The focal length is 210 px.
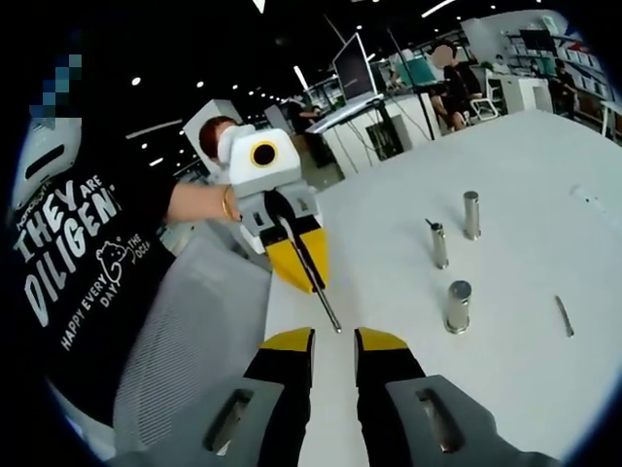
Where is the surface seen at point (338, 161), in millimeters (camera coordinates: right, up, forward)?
(151, 758, 1975)

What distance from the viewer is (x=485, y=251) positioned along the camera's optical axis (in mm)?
203

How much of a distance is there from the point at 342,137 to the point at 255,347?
1925mm

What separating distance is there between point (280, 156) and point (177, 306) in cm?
26.5

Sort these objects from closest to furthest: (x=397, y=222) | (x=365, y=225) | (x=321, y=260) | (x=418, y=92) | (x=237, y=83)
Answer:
(x=321, y=260) → (x=397, y=222) → (x=365, y=225) → (x=418, y=92) → (x=237, y=83)

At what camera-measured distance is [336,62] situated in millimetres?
668

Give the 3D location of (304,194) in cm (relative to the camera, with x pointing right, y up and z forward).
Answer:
(-2.0, 4.6, 21.3)

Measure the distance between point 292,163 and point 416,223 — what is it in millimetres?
216

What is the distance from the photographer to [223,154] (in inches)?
7.88

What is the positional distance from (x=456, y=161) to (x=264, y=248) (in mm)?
459

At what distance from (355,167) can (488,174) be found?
1732 mm

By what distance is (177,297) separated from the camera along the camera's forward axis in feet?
0.830

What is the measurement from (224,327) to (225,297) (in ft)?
0.181

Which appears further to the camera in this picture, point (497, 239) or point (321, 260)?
point (497, 239)

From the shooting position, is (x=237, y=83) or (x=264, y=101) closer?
(x=237, y=83)

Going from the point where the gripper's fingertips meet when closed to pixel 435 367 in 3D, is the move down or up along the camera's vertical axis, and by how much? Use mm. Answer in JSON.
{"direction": "down", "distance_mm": 60}

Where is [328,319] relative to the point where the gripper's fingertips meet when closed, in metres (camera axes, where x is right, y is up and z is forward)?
(0.003, -0.044, 0.128)

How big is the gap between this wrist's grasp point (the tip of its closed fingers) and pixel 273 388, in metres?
0.074

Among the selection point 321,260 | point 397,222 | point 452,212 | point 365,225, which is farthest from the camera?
point 365,225

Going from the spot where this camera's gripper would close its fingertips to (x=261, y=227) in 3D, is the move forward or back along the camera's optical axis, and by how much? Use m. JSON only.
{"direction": "forward", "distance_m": 0.053}

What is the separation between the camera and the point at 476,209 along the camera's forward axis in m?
0.200

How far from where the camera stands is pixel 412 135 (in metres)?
1.793

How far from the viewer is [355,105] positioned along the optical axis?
582mm

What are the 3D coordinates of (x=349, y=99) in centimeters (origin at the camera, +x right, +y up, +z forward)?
(11.2, 60.2, 75.3)

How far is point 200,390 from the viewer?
19.1 centimetres

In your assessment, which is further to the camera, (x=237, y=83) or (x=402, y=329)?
(x=237, y=83)

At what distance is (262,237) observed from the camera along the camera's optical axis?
16.8 centimetres
